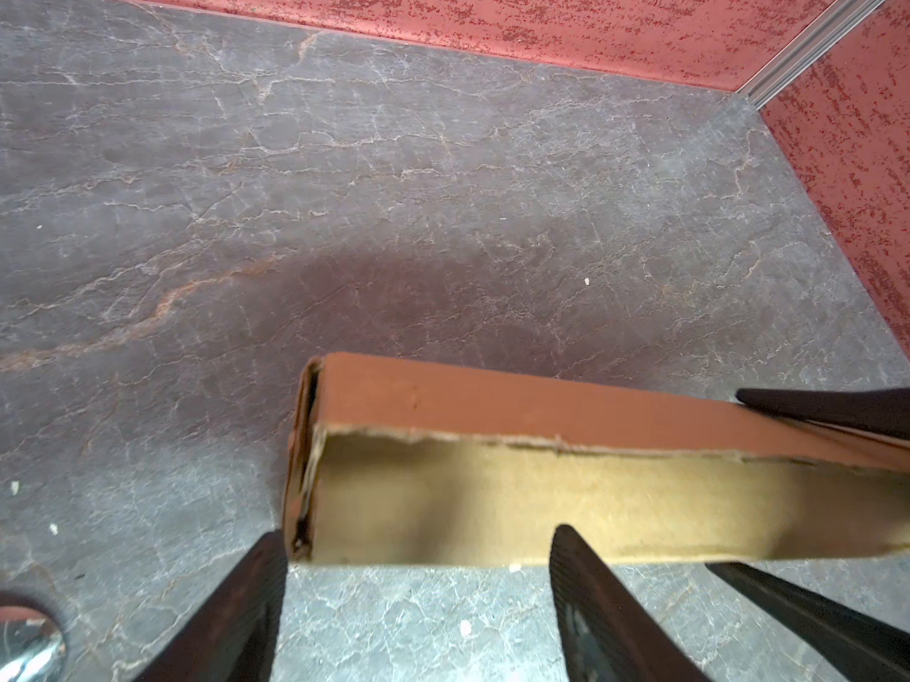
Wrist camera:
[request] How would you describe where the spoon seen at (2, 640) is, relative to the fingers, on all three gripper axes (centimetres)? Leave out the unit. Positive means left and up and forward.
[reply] (+19.2, -12.0, +4.1)
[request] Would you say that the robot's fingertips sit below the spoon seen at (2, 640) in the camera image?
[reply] no
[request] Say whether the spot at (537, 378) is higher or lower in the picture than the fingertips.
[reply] higher
